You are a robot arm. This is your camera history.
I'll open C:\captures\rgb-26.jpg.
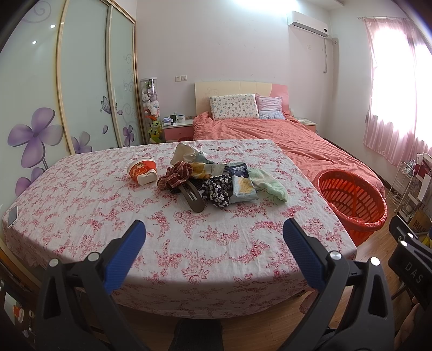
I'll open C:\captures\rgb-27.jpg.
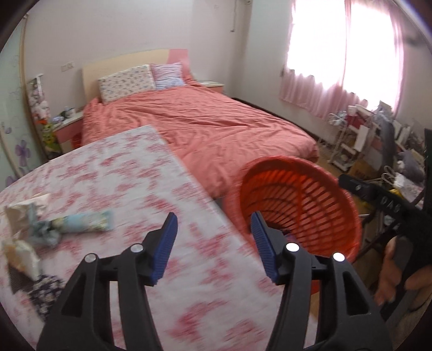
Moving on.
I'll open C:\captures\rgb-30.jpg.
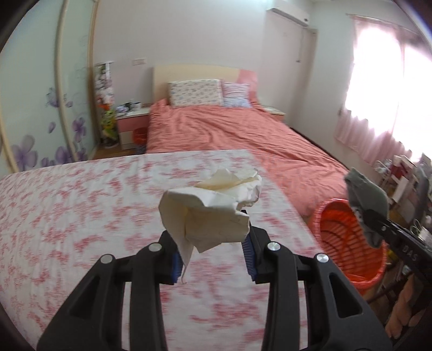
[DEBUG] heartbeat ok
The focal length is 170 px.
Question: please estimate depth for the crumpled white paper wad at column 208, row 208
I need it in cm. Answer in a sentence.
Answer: I'd say 7.3 centimetres.

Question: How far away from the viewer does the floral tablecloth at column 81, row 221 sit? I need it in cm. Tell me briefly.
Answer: 24.7 centimetres.

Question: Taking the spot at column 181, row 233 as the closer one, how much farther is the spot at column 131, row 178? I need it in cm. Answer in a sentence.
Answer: The spot at column 131, row 178 is 29.6 centimetres farther back.

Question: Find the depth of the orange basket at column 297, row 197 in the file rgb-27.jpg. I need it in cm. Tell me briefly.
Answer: Roughly 39.2 centimetres from the viewpoint.

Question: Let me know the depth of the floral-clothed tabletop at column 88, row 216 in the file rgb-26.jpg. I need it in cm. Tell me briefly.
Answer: Approximately 30.4 centimetres.

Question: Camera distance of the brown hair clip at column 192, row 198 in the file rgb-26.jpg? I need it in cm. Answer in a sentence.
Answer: It's roughly 35.1 centimetres from the lens.

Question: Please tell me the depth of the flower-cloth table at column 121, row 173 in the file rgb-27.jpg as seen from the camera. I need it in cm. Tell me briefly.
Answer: Roughly 27.4 centimetres from the viewpoint.

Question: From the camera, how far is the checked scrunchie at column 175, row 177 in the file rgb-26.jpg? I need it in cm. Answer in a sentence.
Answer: That's 37.6 centimetres.

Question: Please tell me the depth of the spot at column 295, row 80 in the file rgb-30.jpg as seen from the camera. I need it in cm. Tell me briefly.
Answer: 242.4 centimetres, roughly.

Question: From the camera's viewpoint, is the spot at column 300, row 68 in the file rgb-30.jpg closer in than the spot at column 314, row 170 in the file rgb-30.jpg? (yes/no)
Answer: No

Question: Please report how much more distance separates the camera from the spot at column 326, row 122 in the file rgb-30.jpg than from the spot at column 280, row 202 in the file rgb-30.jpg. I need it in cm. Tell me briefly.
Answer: By about 189.2 centimetres.

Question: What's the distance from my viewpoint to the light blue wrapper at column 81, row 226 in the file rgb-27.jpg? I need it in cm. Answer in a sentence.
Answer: I'd estimate 16.8 centimetres.

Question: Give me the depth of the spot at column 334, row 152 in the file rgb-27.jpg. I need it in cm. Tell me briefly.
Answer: Around 162.4 centimetres.

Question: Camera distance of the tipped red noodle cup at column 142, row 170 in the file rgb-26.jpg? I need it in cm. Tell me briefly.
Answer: Looks like 42.4 centimetres.

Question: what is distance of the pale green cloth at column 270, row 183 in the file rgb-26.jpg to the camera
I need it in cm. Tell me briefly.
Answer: 37.2 centimetres from the camera.

